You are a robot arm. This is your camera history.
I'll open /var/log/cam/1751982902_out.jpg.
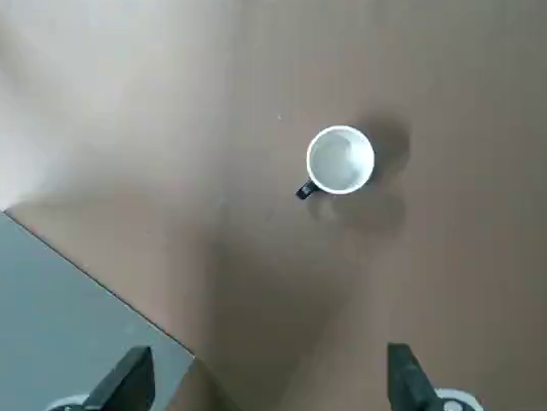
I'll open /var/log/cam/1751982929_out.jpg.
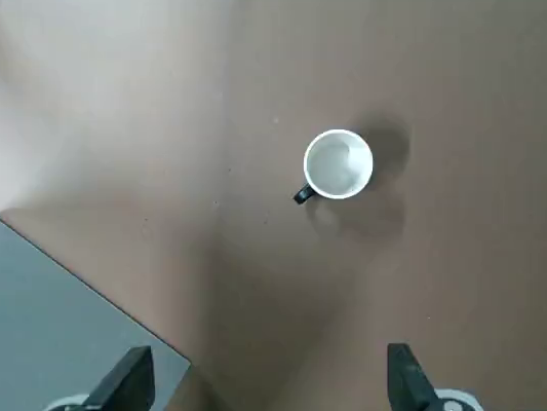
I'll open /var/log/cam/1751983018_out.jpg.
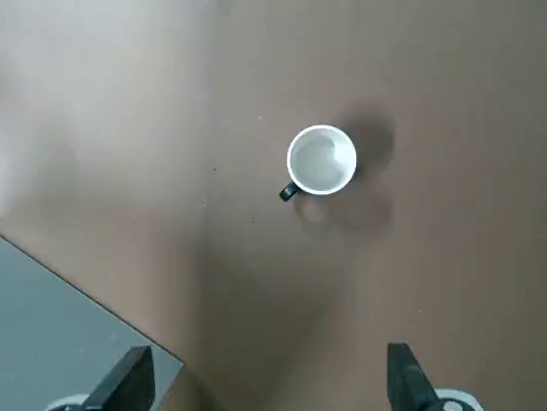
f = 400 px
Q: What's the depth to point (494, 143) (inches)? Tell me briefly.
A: Maybe 23.8 inches.
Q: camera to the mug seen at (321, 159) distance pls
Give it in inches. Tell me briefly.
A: Roughly 24.2 inches from the viewpoint.
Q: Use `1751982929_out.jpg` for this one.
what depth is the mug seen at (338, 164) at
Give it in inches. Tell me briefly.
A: Depth: 24.2 inches.
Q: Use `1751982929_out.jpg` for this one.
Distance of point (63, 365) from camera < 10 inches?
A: no
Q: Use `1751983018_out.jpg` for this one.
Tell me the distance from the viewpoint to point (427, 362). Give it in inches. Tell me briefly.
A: Its depth is about 24.4 inches.
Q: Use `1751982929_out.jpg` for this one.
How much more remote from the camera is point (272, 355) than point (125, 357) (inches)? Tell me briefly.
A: About 19.6 inches further away.
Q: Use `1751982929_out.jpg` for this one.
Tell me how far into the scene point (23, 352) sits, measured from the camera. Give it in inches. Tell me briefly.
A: About 18.9 inches from the camera.
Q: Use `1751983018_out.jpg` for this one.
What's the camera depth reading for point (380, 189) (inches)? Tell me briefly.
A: Approximately 24.3 inches.
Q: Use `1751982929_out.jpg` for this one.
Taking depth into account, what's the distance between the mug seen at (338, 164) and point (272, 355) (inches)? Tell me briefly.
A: About 12.6 inches apart.
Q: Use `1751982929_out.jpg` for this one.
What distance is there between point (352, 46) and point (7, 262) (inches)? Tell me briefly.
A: 23.8 inches or so.
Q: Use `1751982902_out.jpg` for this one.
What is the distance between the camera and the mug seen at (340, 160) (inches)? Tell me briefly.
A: It's roughly 24.6 inches from the lens.
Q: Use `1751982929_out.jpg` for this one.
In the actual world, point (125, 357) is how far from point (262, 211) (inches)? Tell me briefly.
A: The distance is about 19.6 inches.
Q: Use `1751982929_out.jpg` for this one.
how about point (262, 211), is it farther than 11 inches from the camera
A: yes
